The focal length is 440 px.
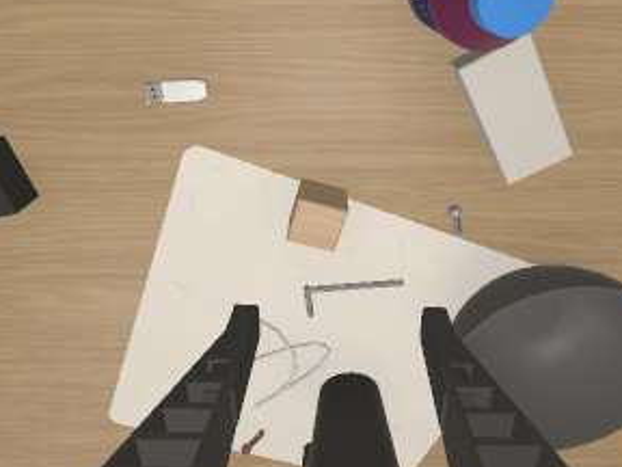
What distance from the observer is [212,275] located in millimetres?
370

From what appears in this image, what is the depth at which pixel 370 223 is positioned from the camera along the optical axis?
33.9 cm

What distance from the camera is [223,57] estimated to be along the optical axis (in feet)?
0.904

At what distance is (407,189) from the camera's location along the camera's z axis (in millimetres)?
322

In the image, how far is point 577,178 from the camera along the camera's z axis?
1.023 feet

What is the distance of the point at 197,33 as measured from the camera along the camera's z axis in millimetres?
268

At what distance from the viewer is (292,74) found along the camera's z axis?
28.0cm

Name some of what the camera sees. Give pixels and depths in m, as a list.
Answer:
- bolt (456, 219): 0.326 m
- block (512, 109): 0.262 m
- cup (353, 463): 0.346 m
- bowl (571, 349): 0.384 m
- hex key (344, 286): 0.367 m
- plug (176, 89): 0.282 m
